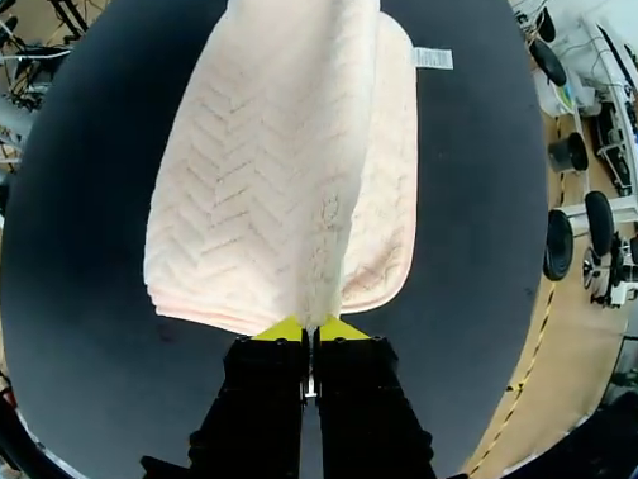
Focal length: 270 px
Looking through the camera, the point at (490, 337) is about 239 millimeters away.
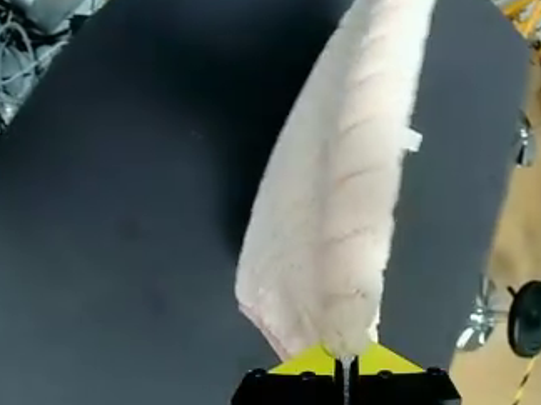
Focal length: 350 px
Looking through the camera, the point at (455, 12) is about 541 millimeters away.
